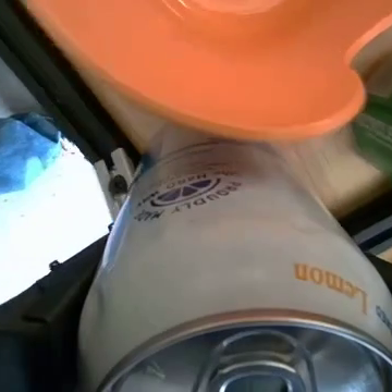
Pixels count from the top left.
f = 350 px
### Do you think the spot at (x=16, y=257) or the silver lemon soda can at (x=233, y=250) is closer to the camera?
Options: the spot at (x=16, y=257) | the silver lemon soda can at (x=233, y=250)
the silver lemon soda can at (x=233, y=250)

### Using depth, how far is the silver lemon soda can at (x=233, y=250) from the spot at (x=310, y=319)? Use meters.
0.017 m.

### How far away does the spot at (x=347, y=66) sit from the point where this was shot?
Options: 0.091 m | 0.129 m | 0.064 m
0.091 m

